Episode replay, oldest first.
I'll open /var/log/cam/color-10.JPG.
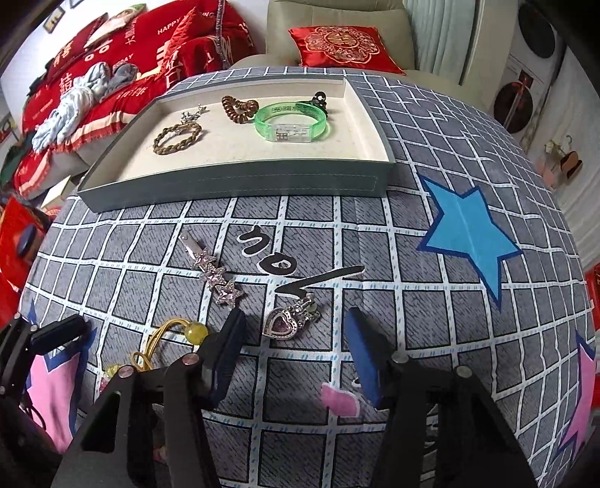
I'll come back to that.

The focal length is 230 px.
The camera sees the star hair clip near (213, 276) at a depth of 13.5 centimeters.
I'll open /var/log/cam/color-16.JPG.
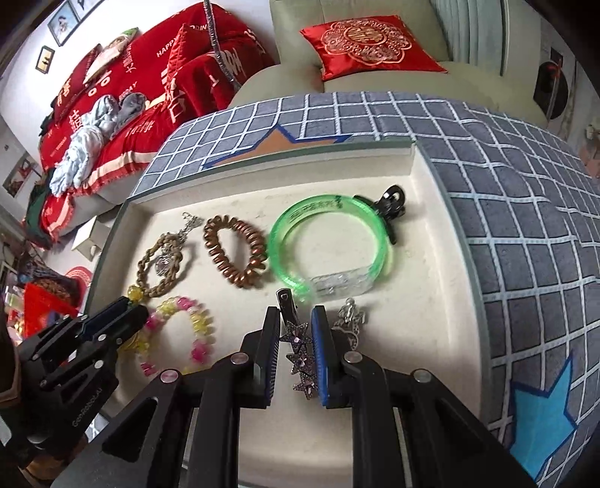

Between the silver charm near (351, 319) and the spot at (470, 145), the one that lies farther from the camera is the spot at (470, 145).
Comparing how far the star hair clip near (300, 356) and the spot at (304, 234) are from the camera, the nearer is the star hair clip near (300, 356).
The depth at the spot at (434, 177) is 12.4 centimeters.
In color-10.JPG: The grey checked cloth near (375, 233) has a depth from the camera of 15.5 centimeters.
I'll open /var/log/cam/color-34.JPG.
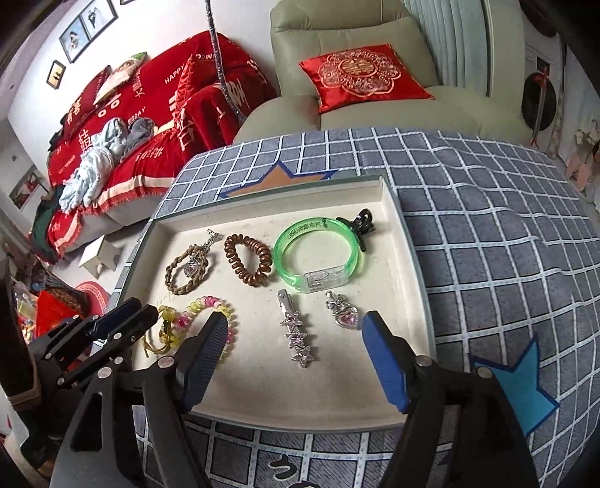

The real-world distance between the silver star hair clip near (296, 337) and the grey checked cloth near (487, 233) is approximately 21.8 centimeters.
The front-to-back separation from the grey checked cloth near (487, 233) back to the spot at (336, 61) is 46.0 centimeters.
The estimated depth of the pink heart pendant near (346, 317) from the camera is 17.0 centimeters.
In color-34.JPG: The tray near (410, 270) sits 15.7 centimeters from the camera.
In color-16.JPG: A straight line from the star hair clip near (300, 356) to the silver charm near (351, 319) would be 3.5 centimeters long.
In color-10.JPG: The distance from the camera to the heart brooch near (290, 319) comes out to 12.5 centimeters.
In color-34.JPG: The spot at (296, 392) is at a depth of 14.8 centimeters.
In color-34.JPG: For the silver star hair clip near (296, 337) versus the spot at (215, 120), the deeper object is the spot at (215, 120).
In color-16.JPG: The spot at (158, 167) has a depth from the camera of 28.0 centimeters.
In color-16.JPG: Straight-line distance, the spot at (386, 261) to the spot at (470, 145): 18.1 centimeters.
